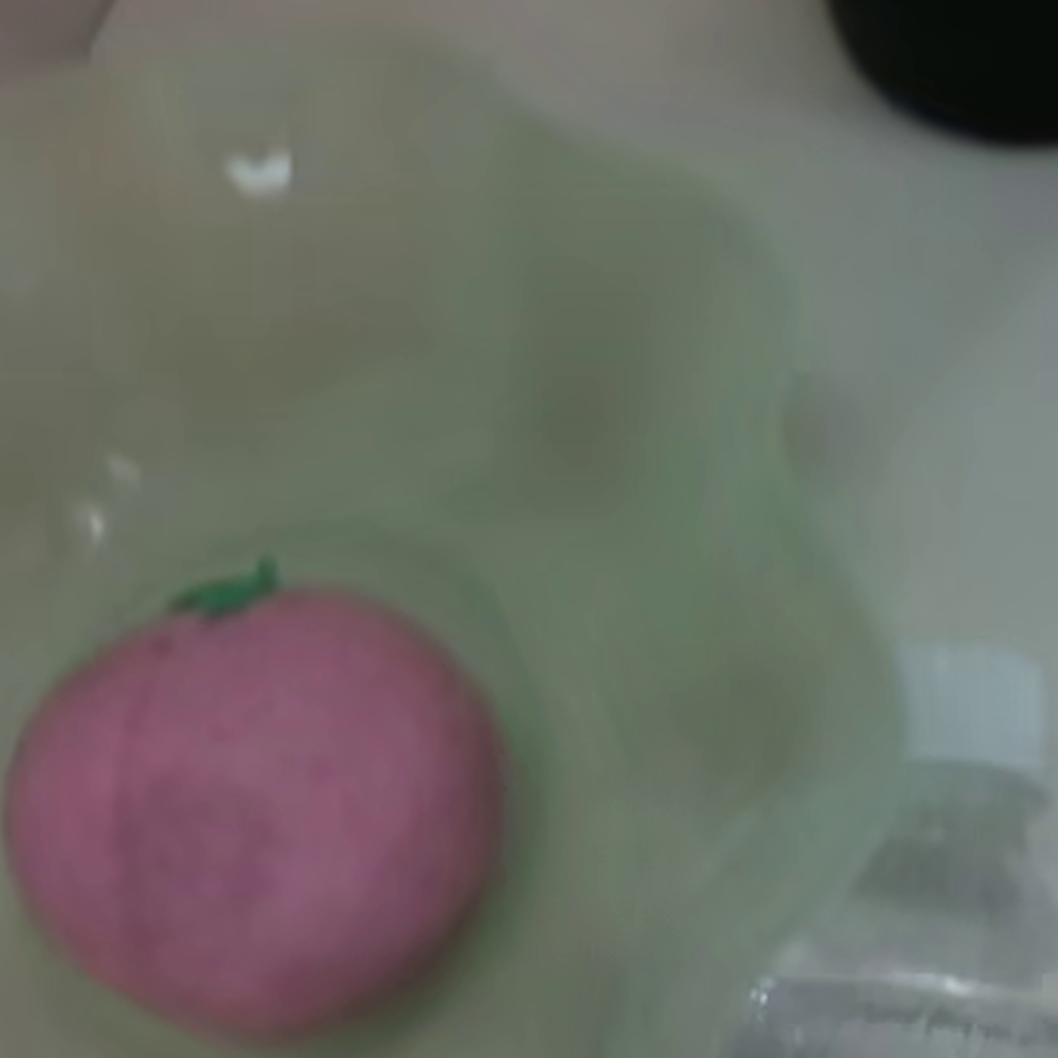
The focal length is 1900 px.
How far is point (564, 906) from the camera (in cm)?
28.7
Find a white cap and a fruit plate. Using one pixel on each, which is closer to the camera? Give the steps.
White cap: pixel (975, 696), depth ≈ 28.5 cm
Fruit plate: pixel (117, 336), depth ≈ 31.8 cm
Compare the depths: 28.5 < 31.8
Answer: white cap
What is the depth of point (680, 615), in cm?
29.3
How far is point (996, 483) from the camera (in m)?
0.297
